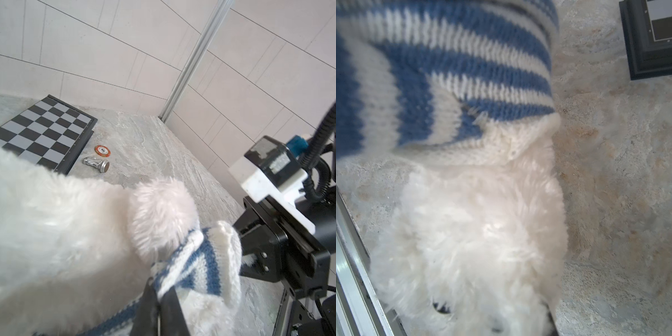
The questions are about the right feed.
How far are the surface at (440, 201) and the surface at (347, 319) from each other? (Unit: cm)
Roughly 29.3 centimeters in a straight line.
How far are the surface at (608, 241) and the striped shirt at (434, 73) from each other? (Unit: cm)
Roughly 21.2 centimeters in a straight line.
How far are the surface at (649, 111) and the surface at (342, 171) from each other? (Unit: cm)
Roughly 46.3 centimeters in a straight line.
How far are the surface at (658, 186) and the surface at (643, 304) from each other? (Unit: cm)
Roughly 11.4 centimeters in a straight line.
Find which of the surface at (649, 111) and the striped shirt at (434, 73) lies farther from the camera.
I'd go with the surface at (649, 111).
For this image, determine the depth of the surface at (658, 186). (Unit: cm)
I'd estimate 19.3 centimeters.
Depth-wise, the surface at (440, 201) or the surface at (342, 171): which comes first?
That's the surface at (440, 201).
